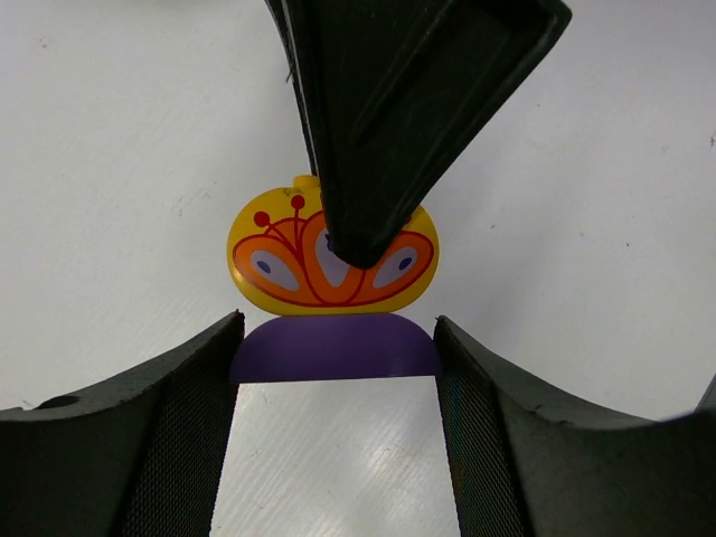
[request] What's the extra depth of point (613, 366) beyond point (254, 339)? Round it.
[reply] 19 cm.
[request] Straight-line distance, point (379, 396) to point (161, 25)? Round it.
[reply] 33 cm.
[request] Report the depth value at point (619, 286). Round it.
[reply] 32 cm.
[request] Any idea how far point (619, 286) is from point (254, 339)? Round it.
[reply] 30 cm.
[request] Between point (613, 366) and point (109, 110), how far is it? Round it.
[reply] 42 cm.
[request] Along the viewing direction, how far away is point (379, 396)? Round it.
[reply] 30 cm.
